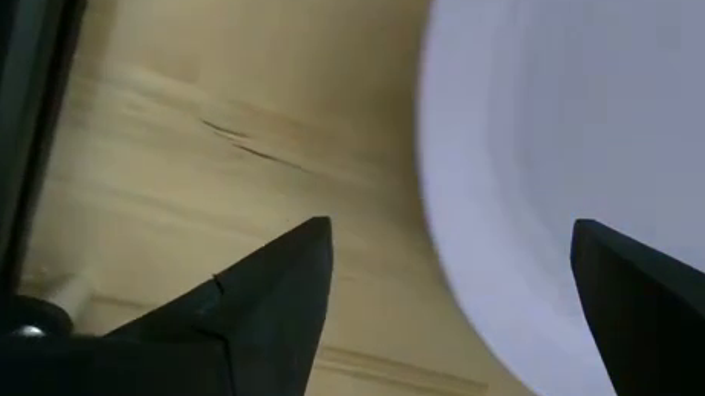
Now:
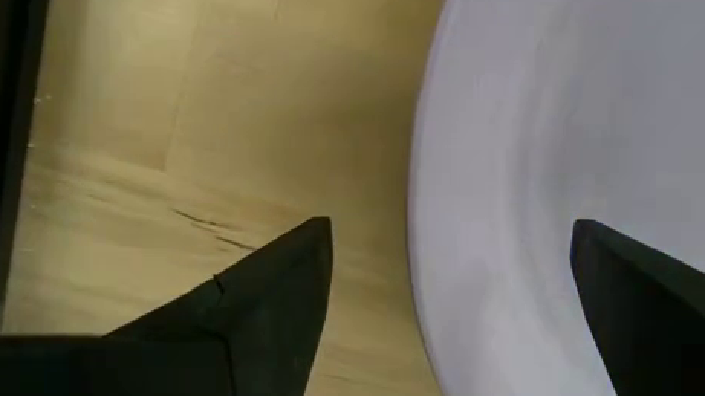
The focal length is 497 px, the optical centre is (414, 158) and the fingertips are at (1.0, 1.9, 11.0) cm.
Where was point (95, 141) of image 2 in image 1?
[134, 57]
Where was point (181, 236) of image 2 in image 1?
[203, 143]
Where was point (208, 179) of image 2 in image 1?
[232, 93]
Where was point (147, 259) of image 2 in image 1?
[172, 164]
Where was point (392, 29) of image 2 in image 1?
out of view
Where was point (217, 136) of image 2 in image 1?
[242, 56]
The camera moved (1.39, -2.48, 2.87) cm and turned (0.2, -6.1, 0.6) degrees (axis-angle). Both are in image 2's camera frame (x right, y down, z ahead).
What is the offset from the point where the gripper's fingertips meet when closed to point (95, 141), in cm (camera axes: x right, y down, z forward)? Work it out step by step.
Same point in image 1: (134, 57)
Lens distortion: small
Corrected for the turn = (134, 57) rotated by (-0.2, 6.1, -0.6) degrees = (199, 66)
Disparity in x = 199 - 95 = 104 px
Pixels from centre = 199 - 414 = -215 px
Depth = (focal length * move right - pixels from centre * move ahead) / disparity = (497 * 1.39 - (-215) * 2.87) / 104 = (690.83 - (-617.05)) / 104 = 1307.88 / 104 = 12.6 cm
Right of the camera = (x - centre x) * depth / focal length = (95 - 414) * 12.6 / 497 = -8.1 cm
Down from the camera = (y - centre y) * depth / focal length = (141 - 158) * 12.6 / 497 = -0.4 cm
From the fingertips = (right, down, depth) - fingertips = (-8.1, -0.4, 12.6) - (1.0, 1.9, 11.0) = (-9.1, -2.3, 1.6) cm
Between the fingers? no
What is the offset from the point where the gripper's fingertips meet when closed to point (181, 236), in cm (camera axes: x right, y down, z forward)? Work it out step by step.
Same point in image 1: (203, 143)
Lens distortion: small
Corrected for the turn = (203, 143) rotated by (-0.2, 6.1, -0.6) degrees = (263, 147)
Disparity in y = 147 - 236 = -89 px
Pixels from centre = 147 - 158 = -11 px
Depth = (focal length * move down - pixels from centre * move ahead) / disparity = (497 * (-2.48) - (-11) * 2.87) / (-89) = (-1232.56 - (-31.57)) / (-89) = -1200.99 / (-89) = 13.5 cm
Right of the camera = (x - centre x) * depth / focal length = (181 - 414) * 13.5 / 497 = -6.3 cm
Down from the camera = (y - centre y) * depth / focal length = (236 - 158) * 13.5 / 497 = 2.1 cm
From the fingertips = (right, down, depth) - fingertips = (-6.3, 2.1, 13.5) - (1.0, 1.9, 11.0) = (-7.3, 0.2, 2.5) cm
Between the fingers? no
